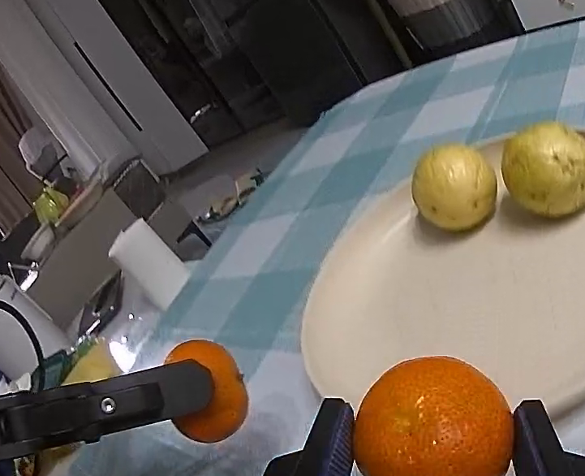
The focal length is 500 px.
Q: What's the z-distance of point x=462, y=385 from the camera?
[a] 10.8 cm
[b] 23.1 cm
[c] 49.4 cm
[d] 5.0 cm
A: a
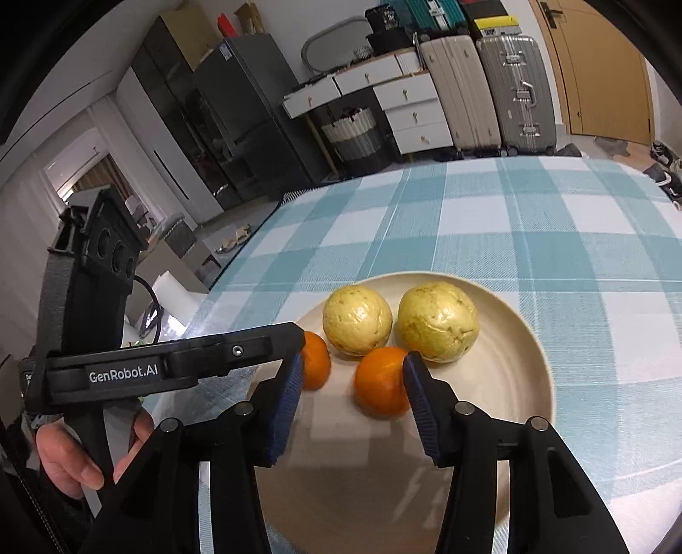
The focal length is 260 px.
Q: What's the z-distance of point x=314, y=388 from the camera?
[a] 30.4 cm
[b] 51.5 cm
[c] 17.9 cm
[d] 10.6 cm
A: c
